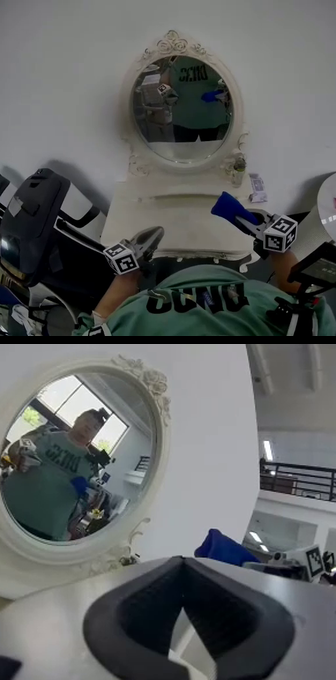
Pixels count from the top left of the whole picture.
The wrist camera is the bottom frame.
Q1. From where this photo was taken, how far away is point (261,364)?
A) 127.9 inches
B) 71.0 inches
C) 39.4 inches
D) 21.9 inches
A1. A)

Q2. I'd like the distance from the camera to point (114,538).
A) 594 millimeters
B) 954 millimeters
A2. A)

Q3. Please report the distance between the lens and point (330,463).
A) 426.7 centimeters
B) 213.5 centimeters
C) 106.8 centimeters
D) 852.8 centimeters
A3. A)

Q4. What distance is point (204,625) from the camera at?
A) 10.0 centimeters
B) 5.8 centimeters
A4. A)

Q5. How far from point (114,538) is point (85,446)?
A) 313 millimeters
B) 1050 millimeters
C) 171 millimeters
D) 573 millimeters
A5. A)

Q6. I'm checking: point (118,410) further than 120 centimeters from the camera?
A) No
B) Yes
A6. A)

